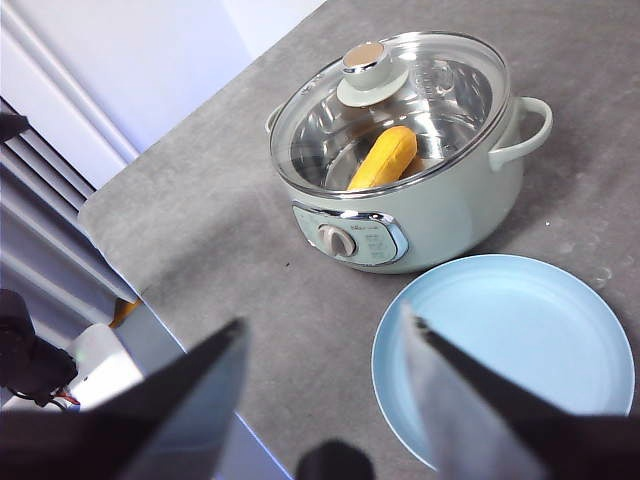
Q: which one closer to camera, pixel column 450, row 375 or pixel column 418, row 311? Return JSON.
A: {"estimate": "pixel column 450, row 375"}
Q: which one closer to camera, pixel column 567, row 249 or pixel column 281, row 247? Return JSON.
A: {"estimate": "pixel column 567, row 249"}
Q: which one closer to camera, pixel column 524, row 372 or pixel column 485, row 286? Return JSON.
A: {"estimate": "pixel column 524, row 372"}
Q: From the camera, how far is pixel column 491, row 345, in cm? Round it. Return JSON.
A: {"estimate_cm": 39}
Q: Now find how far pixel column 485, row 286 is from pixel column 524, row 372. [cm] Round it. Return JSON.
A: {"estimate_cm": 9}
Q: how far between pixel column 418, row 311 and pixel column 450, row 375
[cm] Round it. Return JSON.
A: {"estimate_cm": 35}
